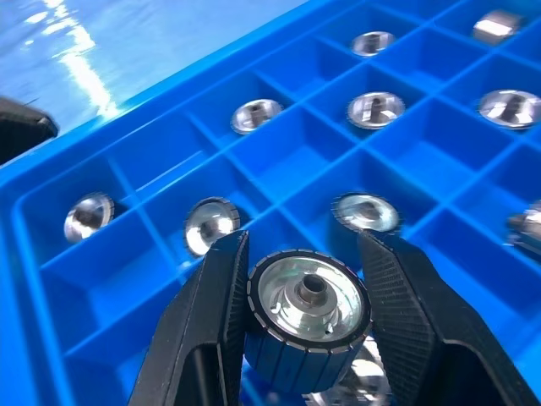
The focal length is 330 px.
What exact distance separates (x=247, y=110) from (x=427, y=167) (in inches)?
4.41

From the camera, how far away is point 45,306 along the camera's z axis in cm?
12.5

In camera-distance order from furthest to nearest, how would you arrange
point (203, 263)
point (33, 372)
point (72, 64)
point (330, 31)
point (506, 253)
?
1. point (72, 64)
2. point (330, 31)
3. point (506, 253)
4. point (33, 372)
5. point (203, 263)

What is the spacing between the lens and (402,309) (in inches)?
2.77

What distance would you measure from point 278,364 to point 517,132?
17.7 cm

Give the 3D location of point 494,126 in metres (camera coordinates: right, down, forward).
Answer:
(0.114, -0.038, 0.165)

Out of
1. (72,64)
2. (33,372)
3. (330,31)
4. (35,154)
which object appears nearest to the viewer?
(33,372)

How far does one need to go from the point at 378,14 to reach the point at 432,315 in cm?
23.3

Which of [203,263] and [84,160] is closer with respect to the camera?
[203,263]

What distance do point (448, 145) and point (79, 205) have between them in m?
0.21

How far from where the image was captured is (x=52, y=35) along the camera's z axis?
1.264 feet

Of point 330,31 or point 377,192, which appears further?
point 330,31

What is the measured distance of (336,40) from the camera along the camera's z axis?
23.1 cm

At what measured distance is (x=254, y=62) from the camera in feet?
0.67

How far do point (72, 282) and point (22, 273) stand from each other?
2.4cm

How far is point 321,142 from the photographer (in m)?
0.20

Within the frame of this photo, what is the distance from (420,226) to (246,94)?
132 millimetres

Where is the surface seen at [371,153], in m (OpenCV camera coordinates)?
(0.053, -0.025, 0.168)

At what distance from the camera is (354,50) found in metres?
0.23

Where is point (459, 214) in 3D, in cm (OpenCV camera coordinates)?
(8.3, 0.5, 14.2)

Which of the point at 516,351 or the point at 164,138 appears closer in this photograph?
the point at 516,351

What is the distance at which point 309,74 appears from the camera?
234 millimetres

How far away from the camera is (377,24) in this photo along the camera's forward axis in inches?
9.30
